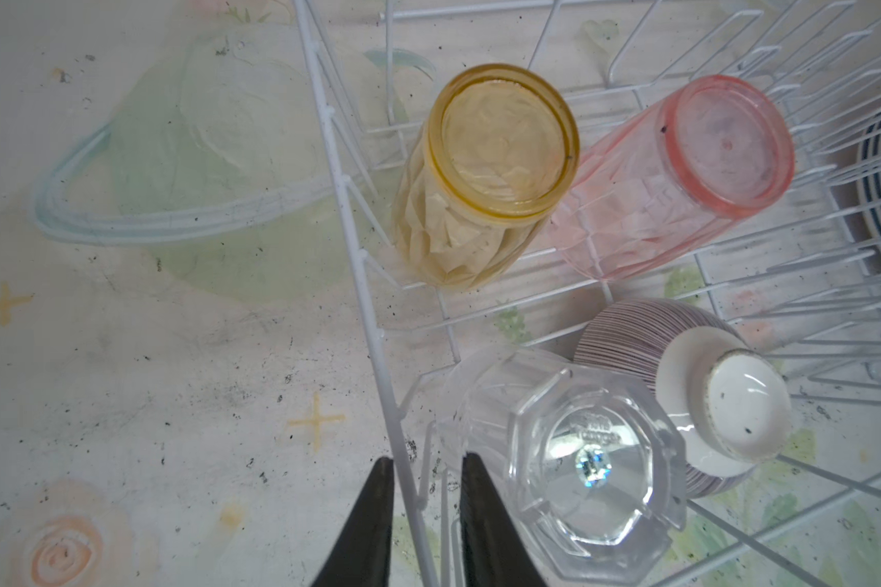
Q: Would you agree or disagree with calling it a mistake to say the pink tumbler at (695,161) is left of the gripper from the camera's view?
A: agree
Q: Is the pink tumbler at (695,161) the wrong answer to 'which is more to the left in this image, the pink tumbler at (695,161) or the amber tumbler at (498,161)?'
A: yes
